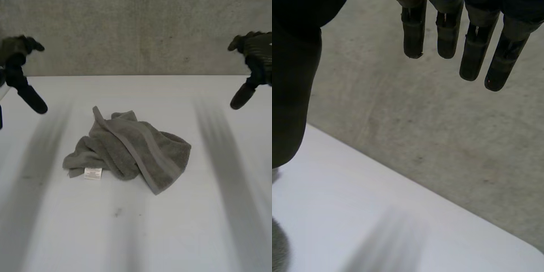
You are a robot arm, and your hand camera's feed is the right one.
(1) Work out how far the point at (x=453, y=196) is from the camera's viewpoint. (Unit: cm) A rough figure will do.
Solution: 69 cm.
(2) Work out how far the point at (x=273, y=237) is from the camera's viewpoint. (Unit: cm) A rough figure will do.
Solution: 35 cm.
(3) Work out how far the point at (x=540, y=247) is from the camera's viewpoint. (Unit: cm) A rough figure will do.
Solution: 64 cm.
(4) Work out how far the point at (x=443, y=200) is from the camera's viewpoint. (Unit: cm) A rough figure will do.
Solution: 67 cm.
